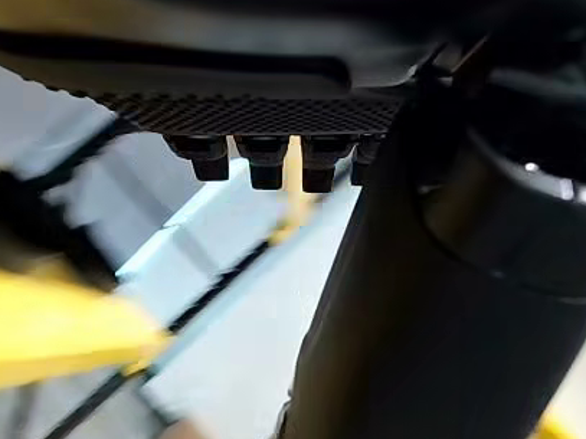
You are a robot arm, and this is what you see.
Give me the range from the camera to the spot at pixel (403, 210). A rough figure will do. The spot at pixel (403, 210) sits about 6cm away.
Can you tell me which is farther away, the spot at pixel (566, 301) or the spot at pixel (347, 150)? The spot at pixel (347, 150) sits farther back.
From this vantage point, how far off is the spot at pixel (138, 79)? A rough figure will do. I'd estimate 6cm.
Need depth of the spot at pixel (506, 426) from the camera. A rough figure will do. 7cm or so.
